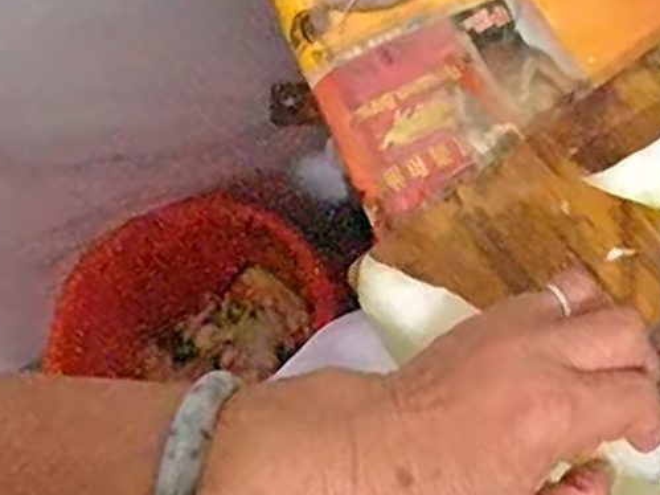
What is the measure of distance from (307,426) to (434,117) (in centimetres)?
21.9

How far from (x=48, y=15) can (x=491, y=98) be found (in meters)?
0.334

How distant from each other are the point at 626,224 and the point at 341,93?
175 mm

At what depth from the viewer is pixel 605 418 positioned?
0.294 meters

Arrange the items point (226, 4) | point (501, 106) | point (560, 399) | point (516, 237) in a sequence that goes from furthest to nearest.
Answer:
point (226, 4)
point (501, 106)
point (516, 237)
point (560, 399)

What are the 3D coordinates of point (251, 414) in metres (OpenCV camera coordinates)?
(-0.026, 0.058, 0.325)

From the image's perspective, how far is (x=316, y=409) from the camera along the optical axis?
1.067 feet

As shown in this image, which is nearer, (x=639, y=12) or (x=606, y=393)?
(x=606, y=393)

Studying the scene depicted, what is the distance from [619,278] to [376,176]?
5.56 inches

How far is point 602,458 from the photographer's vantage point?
0.335 meters

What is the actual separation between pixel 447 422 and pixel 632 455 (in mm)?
86

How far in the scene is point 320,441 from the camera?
0.318 meters

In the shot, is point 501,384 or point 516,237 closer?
point 501,384

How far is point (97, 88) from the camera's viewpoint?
0.717 meters

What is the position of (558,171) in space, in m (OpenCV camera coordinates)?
(0.116, -0.038, 0.439)

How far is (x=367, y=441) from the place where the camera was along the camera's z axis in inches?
12.41

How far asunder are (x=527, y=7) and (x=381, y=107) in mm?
105

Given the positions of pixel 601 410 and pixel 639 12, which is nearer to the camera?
pixel 601 410

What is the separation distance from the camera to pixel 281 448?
31.8 cm

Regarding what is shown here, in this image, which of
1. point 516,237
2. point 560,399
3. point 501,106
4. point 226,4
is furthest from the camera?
point 226,4

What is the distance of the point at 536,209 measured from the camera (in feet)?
1.431

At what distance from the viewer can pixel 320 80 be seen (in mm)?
502

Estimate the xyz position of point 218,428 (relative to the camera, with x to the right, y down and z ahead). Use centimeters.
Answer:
(-3.7, 6.1, 31.9)
